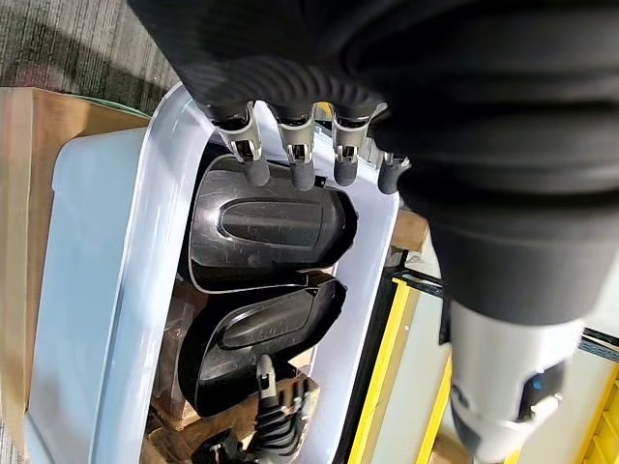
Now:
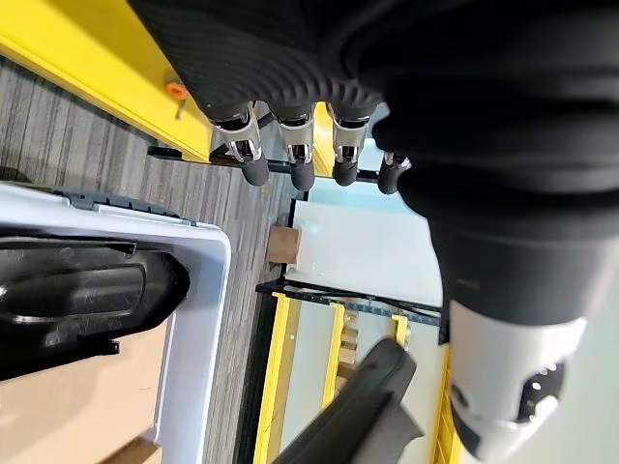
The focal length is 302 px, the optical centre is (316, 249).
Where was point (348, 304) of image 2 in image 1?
hidden
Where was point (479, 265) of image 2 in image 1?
on the gripper
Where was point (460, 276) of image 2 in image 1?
on the gripper
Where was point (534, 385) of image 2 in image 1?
on the gripper
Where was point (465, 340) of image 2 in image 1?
on the gripper
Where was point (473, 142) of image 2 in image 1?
on the gripper
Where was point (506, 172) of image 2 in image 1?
on the gripper
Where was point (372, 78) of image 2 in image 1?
on the gripper
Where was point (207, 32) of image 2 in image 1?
on the gripper
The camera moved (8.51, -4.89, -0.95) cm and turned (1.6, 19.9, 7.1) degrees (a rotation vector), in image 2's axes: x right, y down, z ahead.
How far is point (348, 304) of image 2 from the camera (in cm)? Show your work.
Match in image 1: hidden, so can't triangulate
Depth ≈ 155.4 cm
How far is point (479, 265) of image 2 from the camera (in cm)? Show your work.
Match in image 1: it moves with the camera, so can't triangulate
Depth ≈ 5.8 cm
